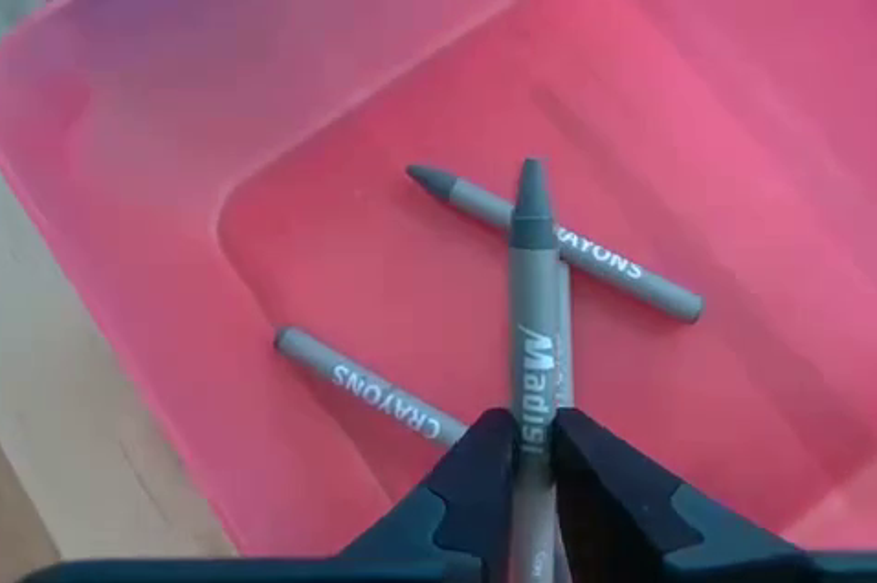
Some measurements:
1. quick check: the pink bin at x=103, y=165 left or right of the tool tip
Left.
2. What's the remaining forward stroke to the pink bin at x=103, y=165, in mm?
80 mm.
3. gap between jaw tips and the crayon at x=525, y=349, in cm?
1.8 cm.
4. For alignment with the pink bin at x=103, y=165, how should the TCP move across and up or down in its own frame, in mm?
120 mm to the left, 41 mm up.
